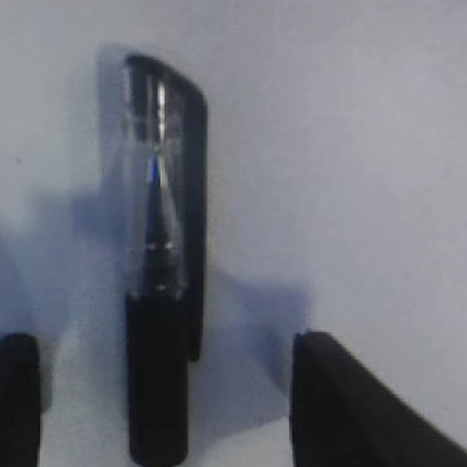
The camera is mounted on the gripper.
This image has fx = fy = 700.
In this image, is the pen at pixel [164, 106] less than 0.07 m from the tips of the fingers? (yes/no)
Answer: yes
